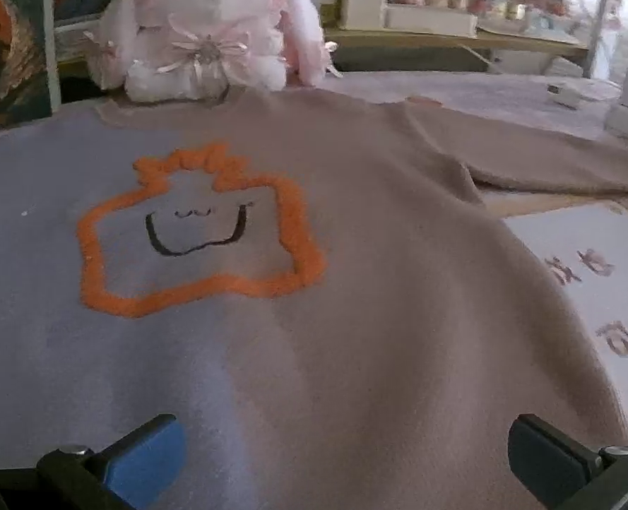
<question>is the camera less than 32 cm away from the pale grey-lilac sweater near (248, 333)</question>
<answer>yes</answer>
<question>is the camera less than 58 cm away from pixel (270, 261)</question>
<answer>yes</answer>
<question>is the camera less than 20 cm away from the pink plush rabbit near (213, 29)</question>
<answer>no</answer>
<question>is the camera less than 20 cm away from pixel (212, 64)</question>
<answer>no</answer>
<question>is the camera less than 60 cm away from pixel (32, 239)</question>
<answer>yes</answer>
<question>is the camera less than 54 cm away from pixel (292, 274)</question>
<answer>yes</answer>
